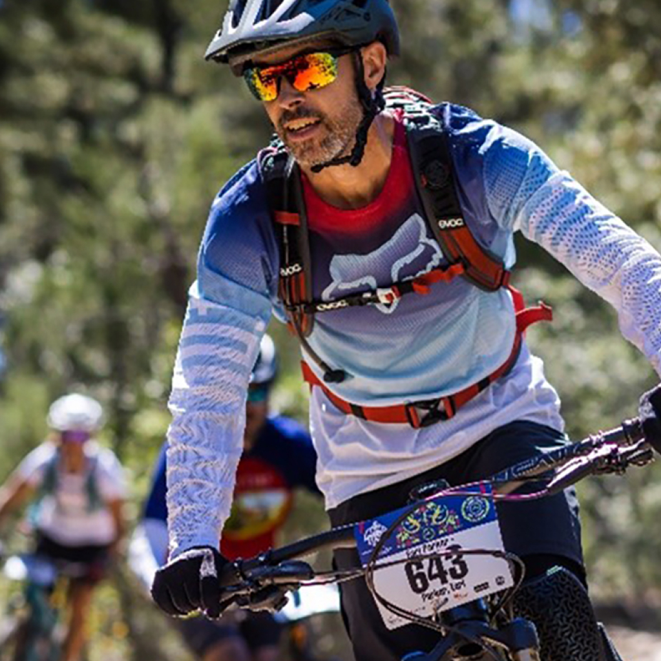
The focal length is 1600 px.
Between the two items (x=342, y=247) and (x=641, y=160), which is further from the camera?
(x=641, y=160)

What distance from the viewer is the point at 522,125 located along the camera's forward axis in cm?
1647

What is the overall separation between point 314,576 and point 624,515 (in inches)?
277

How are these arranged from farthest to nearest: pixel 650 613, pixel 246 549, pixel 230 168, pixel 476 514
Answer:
1. pixel 650 613
2. pixel 230 168
3. pixel 246 549
4. pixel 476 514

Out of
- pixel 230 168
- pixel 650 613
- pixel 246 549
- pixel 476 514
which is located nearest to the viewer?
pixel 476 514

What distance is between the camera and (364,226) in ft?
11.4

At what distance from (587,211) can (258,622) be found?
339cm

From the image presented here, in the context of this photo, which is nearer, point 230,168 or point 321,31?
point 321,31

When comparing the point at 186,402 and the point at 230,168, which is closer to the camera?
the point at 186,402

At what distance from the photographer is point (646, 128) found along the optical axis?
12.2 metres

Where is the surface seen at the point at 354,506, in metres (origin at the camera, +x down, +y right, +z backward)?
(0.39, 0.05, -3.54)

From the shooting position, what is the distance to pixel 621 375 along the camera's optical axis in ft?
29.4

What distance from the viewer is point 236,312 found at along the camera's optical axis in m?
3.39

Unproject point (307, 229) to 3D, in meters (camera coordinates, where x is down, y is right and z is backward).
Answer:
(-0.22, -0.05, -3.46)

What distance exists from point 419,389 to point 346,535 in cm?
53

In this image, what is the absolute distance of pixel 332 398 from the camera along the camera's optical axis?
3.60 metres

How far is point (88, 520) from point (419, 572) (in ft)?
22.0

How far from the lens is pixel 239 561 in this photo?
301 centimetres

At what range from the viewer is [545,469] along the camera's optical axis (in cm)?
286

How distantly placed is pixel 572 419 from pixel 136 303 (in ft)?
14.2

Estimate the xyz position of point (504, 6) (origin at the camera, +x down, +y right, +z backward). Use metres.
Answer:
(-3.73, 2.01, -18.44)

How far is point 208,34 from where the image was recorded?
14.6m

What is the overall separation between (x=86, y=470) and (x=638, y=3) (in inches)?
192
